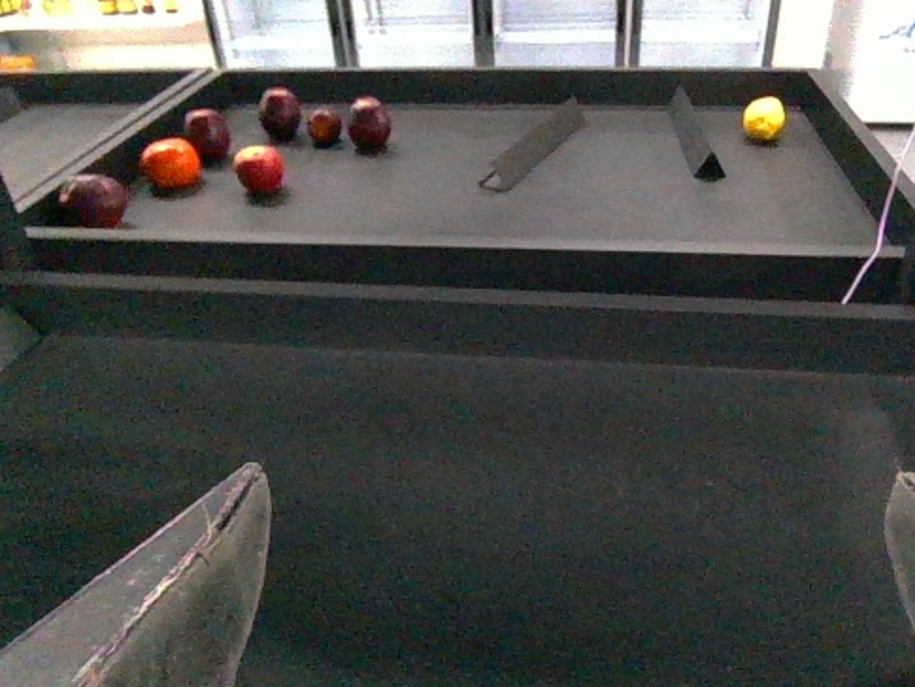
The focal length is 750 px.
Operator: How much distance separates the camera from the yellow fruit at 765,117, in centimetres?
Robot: 127.7
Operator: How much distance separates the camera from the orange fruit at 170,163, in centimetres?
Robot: 114.4
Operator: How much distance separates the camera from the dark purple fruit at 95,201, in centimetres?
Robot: 102.0
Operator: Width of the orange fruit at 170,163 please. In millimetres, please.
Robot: 85
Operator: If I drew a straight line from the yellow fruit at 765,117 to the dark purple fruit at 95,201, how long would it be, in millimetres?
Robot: 1048
